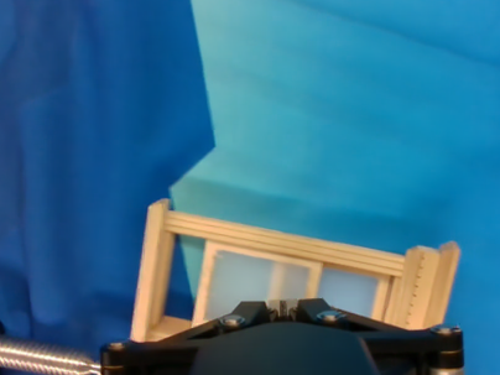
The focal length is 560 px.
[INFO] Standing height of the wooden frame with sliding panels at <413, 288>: 3 cm
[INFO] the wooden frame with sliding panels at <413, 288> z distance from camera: 26 cm
